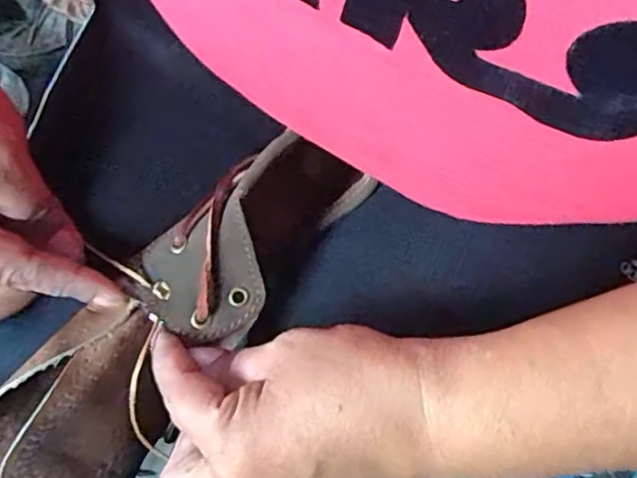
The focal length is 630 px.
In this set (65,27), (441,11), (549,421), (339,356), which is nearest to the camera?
(441,11)

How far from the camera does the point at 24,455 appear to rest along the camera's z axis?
269 mm

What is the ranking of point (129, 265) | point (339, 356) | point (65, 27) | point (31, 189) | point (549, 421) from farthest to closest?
1. point (65, 27)
2. point (129, 265)
3. point (31, 189)
4. point (339, 356)
5. point (549, 421)

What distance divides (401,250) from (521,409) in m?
0.103

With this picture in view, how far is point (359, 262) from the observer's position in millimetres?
293

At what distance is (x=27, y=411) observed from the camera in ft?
0.952

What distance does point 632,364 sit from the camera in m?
0.199

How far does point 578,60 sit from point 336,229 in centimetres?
17.5

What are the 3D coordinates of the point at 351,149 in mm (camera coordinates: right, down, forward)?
(15, -40, 279)

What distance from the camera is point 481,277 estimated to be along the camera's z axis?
0.268 meters

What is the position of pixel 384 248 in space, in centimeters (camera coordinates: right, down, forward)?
(3.1, 0.5, 29.3)

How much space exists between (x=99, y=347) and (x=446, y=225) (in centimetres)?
16.3

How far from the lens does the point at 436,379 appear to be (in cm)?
21.9

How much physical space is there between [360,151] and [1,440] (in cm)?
20.2

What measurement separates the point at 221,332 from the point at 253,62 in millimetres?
117

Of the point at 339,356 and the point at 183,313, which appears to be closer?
the point at 339,356

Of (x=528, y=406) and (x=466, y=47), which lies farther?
(x=528, y=406)

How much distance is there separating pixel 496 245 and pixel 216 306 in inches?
5.04

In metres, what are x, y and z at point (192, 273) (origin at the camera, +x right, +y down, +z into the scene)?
(-0.056, 0.015, 0.288)

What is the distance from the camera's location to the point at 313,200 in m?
0.330

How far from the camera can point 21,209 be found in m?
0.270

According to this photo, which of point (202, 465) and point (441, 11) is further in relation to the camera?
point (202, 465)

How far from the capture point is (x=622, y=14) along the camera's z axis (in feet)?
0.436
